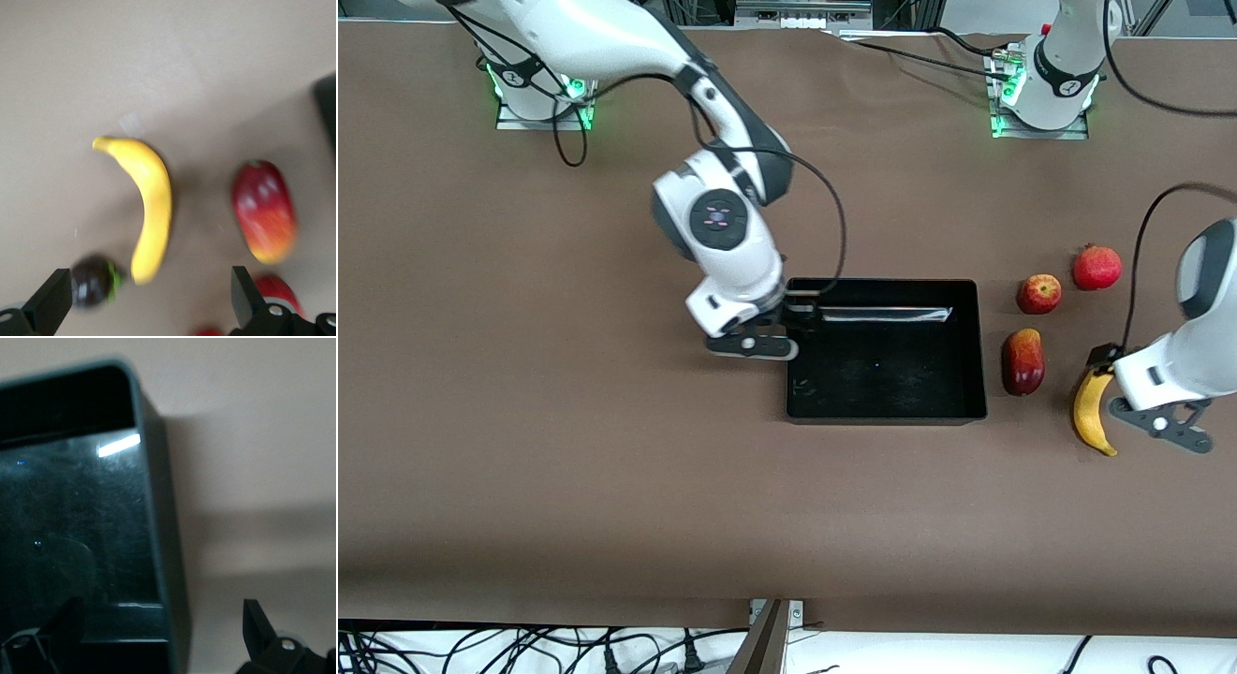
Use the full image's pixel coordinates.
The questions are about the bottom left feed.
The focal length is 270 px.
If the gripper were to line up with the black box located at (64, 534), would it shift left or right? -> left
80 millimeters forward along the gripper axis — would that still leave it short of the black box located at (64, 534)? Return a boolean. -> True
